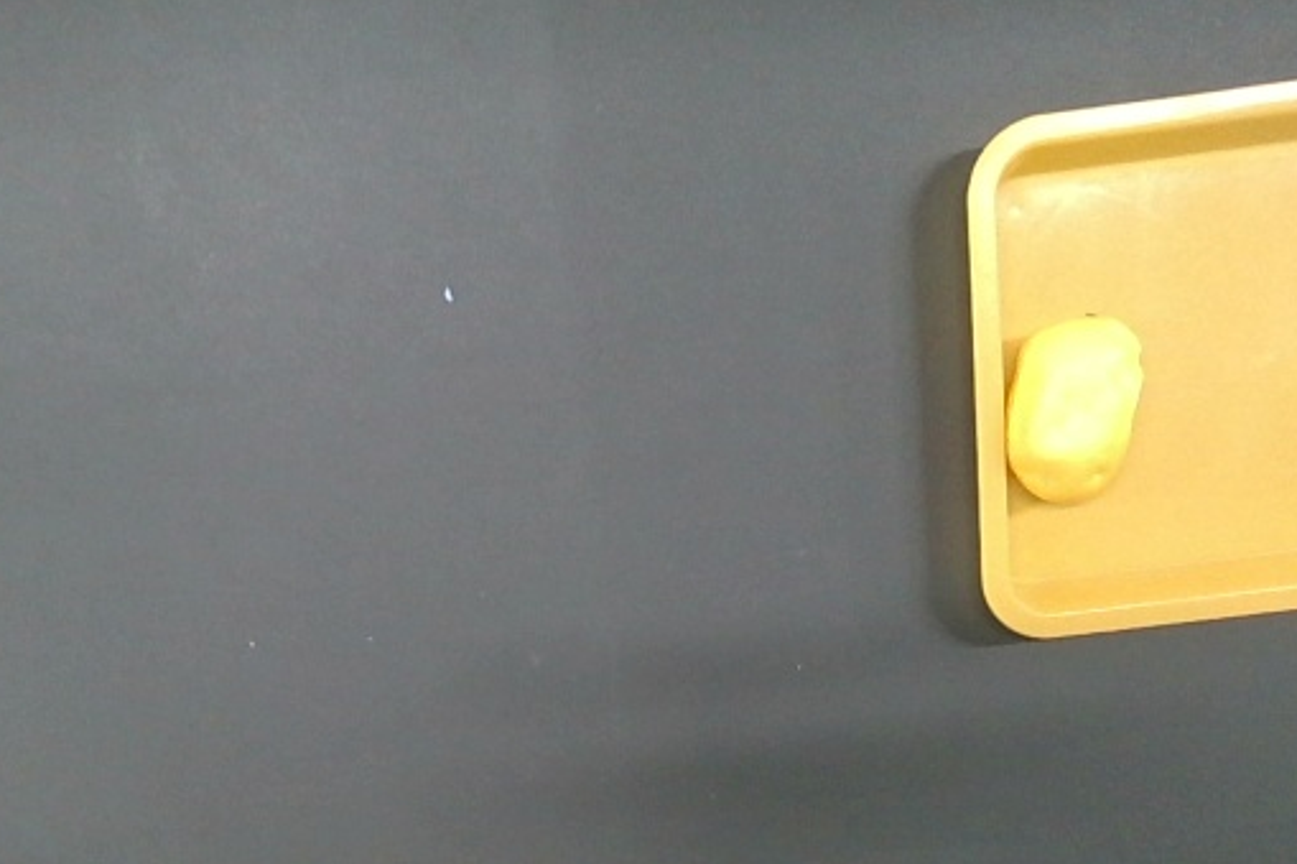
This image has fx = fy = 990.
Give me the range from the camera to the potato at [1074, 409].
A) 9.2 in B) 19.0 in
B)
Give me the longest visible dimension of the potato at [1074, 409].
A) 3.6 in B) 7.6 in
A)
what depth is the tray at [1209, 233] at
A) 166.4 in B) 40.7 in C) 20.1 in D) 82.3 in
C)
